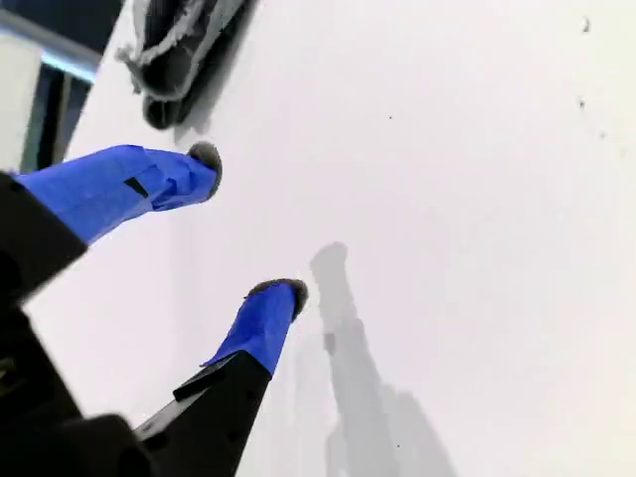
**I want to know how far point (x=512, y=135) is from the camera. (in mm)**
118 mm

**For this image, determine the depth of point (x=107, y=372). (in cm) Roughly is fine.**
31 cm

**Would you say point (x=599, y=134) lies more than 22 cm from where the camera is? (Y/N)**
N

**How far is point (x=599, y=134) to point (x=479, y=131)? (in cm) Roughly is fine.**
3 cm

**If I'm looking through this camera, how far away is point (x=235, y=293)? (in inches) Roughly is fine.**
8 in

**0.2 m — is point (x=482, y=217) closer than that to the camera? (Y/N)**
Y

